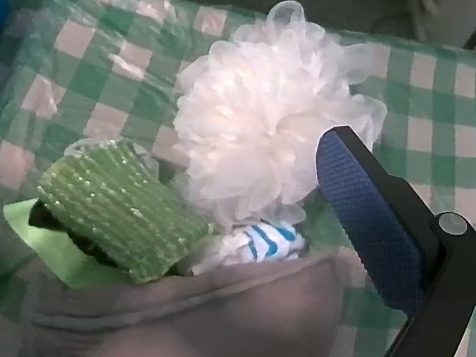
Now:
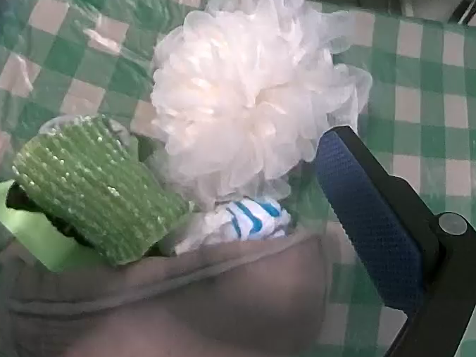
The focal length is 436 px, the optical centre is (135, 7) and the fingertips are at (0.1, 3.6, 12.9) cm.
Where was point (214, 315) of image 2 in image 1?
[227, 334]
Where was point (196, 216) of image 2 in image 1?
[215, 238]
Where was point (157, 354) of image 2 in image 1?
out of view
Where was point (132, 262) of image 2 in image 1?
[153, 281]
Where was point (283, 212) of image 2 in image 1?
[298, 236]
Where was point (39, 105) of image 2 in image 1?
[64, 126]
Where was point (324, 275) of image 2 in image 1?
[335, 298]
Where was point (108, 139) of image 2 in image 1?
[131, 161]
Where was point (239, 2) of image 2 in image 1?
[262, 33]
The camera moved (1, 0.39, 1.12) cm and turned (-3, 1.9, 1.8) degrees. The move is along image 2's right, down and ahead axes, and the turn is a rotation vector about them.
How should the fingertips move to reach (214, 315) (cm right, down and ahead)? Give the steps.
Match in image 1: (227, 334)
Lens distortion: too large to triangulate
Estimated depth ≈ 20.3 cm
Right of the camera ≈ 4.5 cm
Down from the camera ≈ 17.8 cm
From the fingertips = (right, down, depth) - fingertips = (4.5, 17.8, 20.3) - (0.1, 3.6, 12.9) = (4.4, 14.2, 7.4) cm
Between the fingers? no
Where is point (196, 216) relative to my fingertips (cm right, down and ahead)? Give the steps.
Match in image 1: (215, 238)
Lens distortion: too large to triangulate
Estimated depth ≈ 28.1 cm
Right of the camera ≈ 4.3 cm
Down from the camera ≈ 14.8 cm
From the fingertips = (right, down, depth) - fingertips = (4.3, 14.8, 28.1) - (0.1, 3.6, 12.9) = (4.2, 11.2, 15.2) cm
Between the fingers? no
